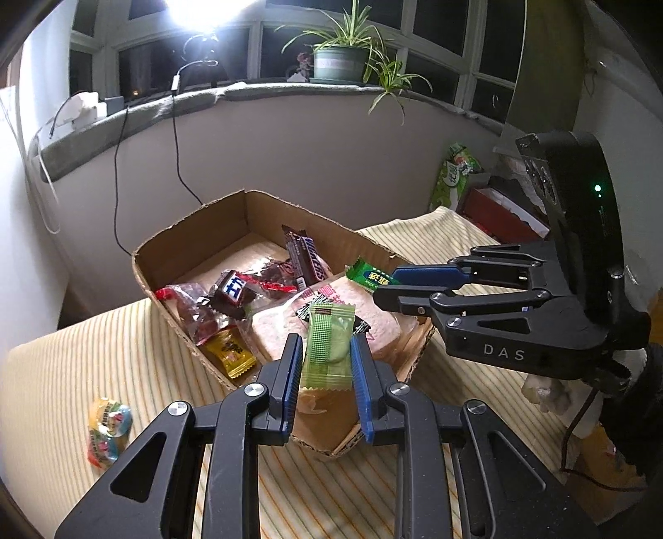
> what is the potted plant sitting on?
the window sill
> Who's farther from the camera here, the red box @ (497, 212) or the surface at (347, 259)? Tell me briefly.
I'd go with the red box @ (497, 212).
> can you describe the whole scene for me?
an open cardboard box of wrapped snacks sits on a striped cloth, with one colourful packet lying outside it. a black gripper with blue-lined fingers reaches in from the bottom around a green packet, and another similar gripper comes in from the right. behind them is a curved white wall with dark windows, a bright lamp and a potted plant on the sill.
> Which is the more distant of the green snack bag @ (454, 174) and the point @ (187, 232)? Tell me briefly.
It would be the green snack bag.
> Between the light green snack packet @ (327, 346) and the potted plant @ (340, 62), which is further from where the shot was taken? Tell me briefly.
The more distant is the potted plant.
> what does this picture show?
two black grippers with blue-tipped fingers working around a cardboard box of wrapped snacks on a striped cloth.
